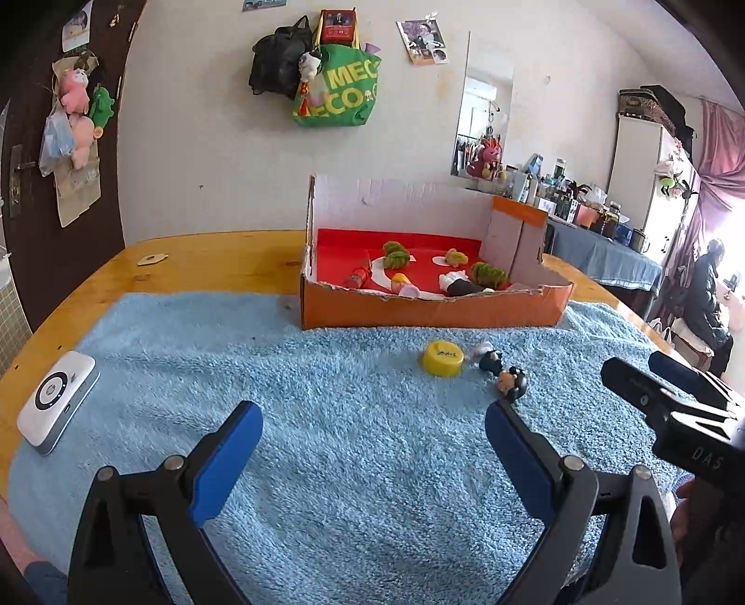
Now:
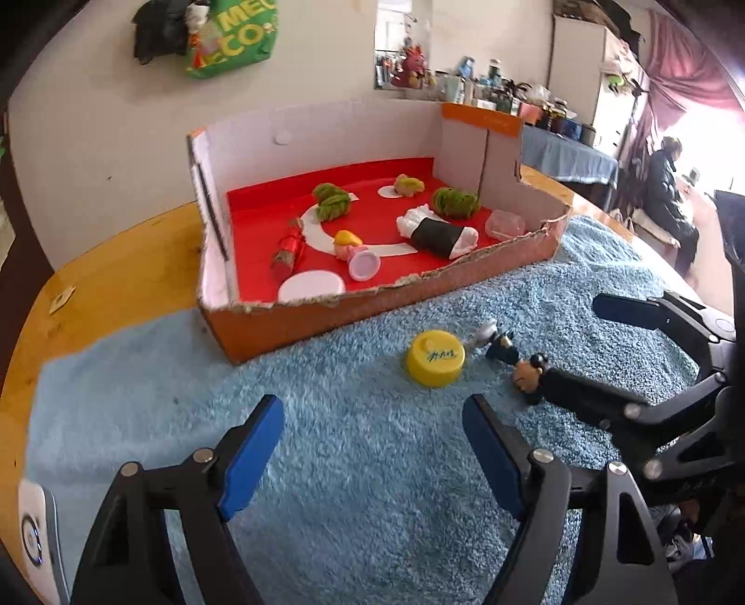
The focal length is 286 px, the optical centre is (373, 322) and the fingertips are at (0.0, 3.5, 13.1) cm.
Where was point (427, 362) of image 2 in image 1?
[435, 355]
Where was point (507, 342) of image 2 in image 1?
[495, 356]
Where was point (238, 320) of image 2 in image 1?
[324, 294]
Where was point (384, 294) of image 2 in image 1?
[417, 303]
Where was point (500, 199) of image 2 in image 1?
[524, 279]
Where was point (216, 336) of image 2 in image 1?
[302, 305]
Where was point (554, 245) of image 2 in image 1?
[558, 314]
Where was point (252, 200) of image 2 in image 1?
[336, 240]
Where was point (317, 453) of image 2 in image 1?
[346, 389]
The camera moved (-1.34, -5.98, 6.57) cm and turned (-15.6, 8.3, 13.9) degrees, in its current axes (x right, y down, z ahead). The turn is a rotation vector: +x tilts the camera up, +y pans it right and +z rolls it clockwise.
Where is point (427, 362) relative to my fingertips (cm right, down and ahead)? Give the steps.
In image 1: (435, 355)
Lens distortion: small
Without the rotation = (435, 355) rotated by (15.6, -8.3, -13.9) degrees = (390, 267)
Shift in y = 267 - 362 = -95 px
Pixels from centre = 267 - 322 = -55 px
Depth = (focal length × move down - pixels from centre × move ahead) / shift = (286 × (-5.98) - (-55) × 6.57) / (-95) = (-1710.28 - (-361.35)) / (-95) = -1348.93 / (-95) = 14.2 cm
Right of the camera = (x - centre x) × depth / focal length = (427 - 373) × 14.2 / 286 = 2.7 cm
Down from the camera = (y - centre y) × depth / focal length = (362 - 322) × 14.2 / 286 = 2.0 cm
Offset = (right, down, depth) - fingertips = (2.7, 2.0, 14.2) - (0.0, 3.5, 13.1) = (2.7, -1.5, 1.1) cm
Would closing now pinch that exact spot? maybe
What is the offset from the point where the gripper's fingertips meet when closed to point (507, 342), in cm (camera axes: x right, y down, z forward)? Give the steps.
In image 1: (495, 356)
Lens distortion: small
Without the rotation = (495, 356) rotated by (15.6, -8.3, -13.9) degrees = (445, 254)
Shift in y = 254 - 342 = -88 px
Pixels from centre = 254 - 322 = -68 px
Depth = (focal length × move down - pixels from centre × move ahead) / shift = (286 × (-5.98) - (-68) × 6.57) / (-88) = (-1710.28 - (-446.76)) / (-88) = -1263.52 / (-88) = 14.4 cm
Right of the camera ≈ 7.4 cm
Down from the camera ≈ 1.1 cm
Offset = (right, down, depth) - fingertips = (7.4, 1.1, 14.4) - (0.0, 3.5, 13.1) = (7.4, -2.4, 1.3) cm
Would closing now pinch that exact spot? no
